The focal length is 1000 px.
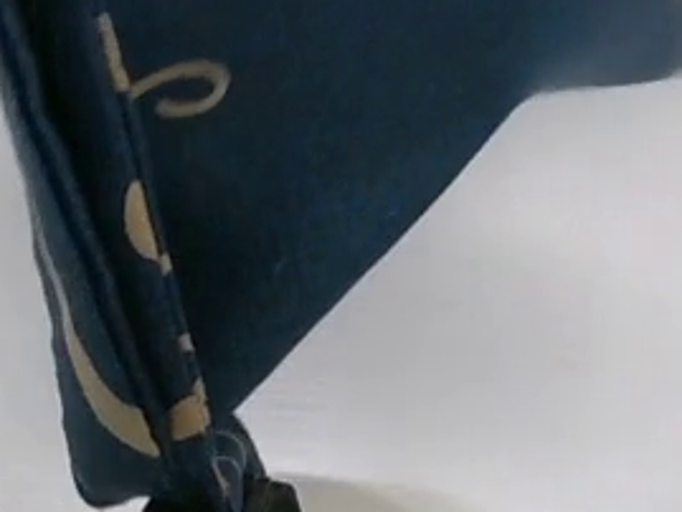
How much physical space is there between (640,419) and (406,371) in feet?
0.340

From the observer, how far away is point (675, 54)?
1.121 ft

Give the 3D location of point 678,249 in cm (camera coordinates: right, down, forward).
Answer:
(11.6, -0.1, 35.5)

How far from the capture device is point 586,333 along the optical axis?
1.145 feet

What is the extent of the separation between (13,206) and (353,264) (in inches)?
4.08

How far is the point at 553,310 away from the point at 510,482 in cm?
6.6

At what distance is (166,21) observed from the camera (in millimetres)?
280

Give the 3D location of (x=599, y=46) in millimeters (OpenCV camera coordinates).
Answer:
(80, -64, 328)

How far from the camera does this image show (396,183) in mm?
311

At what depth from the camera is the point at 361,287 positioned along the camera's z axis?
315 mm

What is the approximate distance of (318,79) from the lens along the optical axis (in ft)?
0.969

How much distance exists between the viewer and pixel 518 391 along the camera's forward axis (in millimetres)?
345

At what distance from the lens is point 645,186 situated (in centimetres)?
34.4

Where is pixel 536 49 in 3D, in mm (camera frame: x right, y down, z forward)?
(59, -62, 319)

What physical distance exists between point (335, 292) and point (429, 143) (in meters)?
0.053

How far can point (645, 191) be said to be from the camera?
34.4cm

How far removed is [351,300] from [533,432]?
9.0 centimetres

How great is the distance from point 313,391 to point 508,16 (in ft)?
0.419
